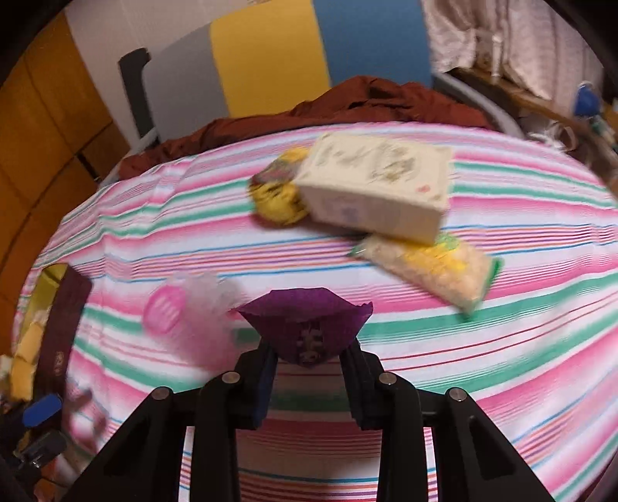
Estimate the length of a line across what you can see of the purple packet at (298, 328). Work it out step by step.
Actual size ≈ 3.4 cm
Endpoints: (288, 361), (311, 288)
Apparent size = √((311 − 288)² + (361 − 288)²) = 77 px
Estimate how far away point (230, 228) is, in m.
0.226
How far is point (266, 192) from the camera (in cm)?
17.4
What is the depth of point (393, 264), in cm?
16.3
